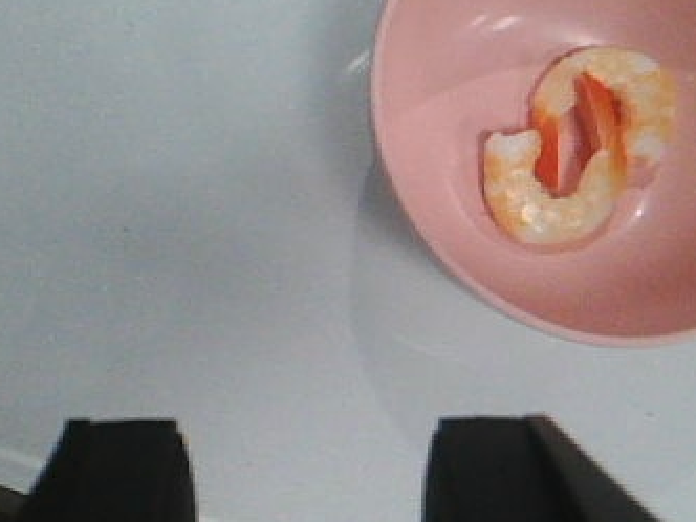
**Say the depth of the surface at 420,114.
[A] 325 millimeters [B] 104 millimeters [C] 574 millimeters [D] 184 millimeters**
A

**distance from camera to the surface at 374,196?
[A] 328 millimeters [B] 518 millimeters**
A

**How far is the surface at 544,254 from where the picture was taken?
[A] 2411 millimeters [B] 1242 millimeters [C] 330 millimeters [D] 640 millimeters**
C

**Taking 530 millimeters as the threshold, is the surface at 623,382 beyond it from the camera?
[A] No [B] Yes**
A

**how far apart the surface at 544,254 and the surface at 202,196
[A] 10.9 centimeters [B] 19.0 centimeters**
A

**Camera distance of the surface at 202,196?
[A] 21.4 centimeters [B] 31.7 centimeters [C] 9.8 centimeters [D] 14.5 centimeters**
B

